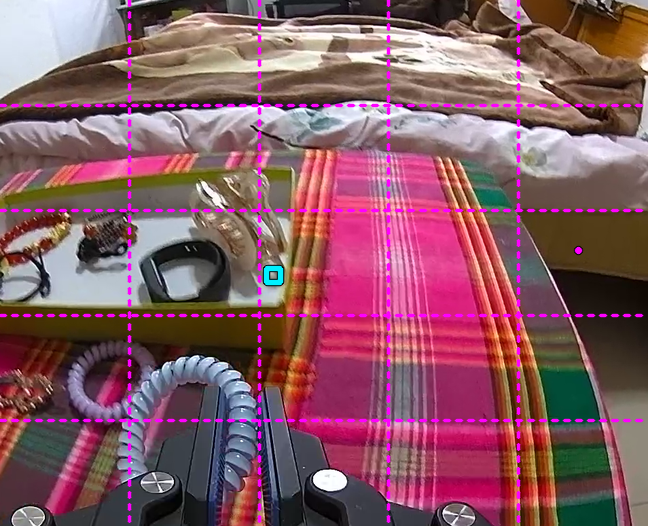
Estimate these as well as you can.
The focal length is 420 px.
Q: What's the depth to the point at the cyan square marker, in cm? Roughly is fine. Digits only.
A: 26
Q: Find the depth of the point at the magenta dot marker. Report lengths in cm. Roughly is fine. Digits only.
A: 70
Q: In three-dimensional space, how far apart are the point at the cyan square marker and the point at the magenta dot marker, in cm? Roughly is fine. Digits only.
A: 68
